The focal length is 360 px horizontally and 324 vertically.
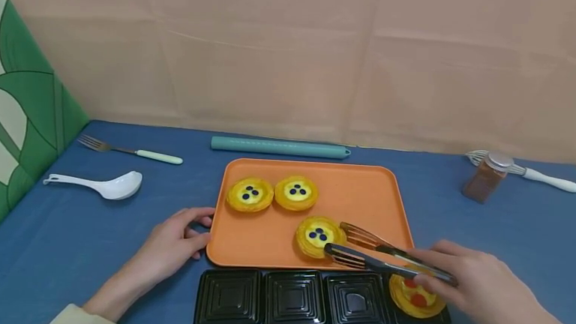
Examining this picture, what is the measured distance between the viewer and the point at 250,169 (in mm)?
636

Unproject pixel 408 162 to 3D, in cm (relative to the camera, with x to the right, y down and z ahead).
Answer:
(24.4, 0.1, 71.1)

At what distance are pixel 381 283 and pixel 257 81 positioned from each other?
15.86 inches

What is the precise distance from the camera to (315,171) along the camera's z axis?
2.117 ft

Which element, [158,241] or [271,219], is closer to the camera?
[158,241]

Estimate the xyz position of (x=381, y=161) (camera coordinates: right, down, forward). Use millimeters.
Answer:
(190, -2, 709)

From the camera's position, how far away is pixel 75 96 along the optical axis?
0.672 m

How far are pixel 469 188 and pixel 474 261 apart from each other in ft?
0.901

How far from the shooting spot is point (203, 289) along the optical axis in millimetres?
499

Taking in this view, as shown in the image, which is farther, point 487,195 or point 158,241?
point 487,195

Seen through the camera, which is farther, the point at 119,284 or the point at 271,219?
the point at 271,219

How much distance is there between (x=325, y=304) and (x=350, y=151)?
317 millimetres

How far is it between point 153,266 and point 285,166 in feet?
0.948

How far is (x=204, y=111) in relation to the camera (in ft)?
2.249

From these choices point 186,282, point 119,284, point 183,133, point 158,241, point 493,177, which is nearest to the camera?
point 119,284

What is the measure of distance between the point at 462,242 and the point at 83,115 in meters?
0.734

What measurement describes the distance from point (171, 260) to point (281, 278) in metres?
0.152

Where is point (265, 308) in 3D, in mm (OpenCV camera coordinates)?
(-27, 207, 486)

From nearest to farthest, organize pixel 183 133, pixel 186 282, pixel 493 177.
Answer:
pixel 186 282 → pixel 493 177 → pixel 183 133

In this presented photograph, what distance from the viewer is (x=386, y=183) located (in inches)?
25.11

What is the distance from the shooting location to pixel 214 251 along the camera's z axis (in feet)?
1.742

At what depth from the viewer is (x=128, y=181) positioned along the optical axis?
1.968 ft

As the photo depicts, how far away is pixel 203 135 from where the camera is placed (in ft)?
2.379
